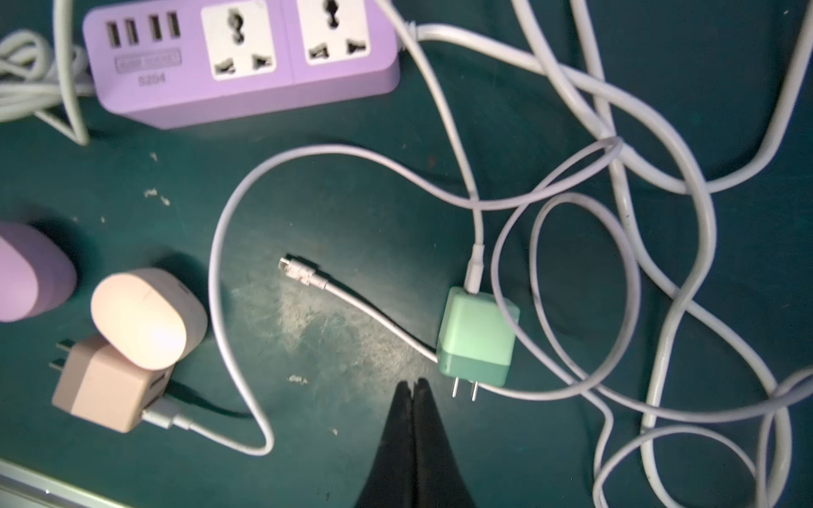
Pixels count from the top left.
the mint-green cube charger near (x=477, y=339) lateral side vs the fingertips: right
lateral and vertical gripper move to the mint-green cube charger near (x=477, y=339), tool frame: 0.041 metres right / 0.038 metres down
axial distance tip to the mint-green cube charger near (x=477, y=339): 0.063 metres
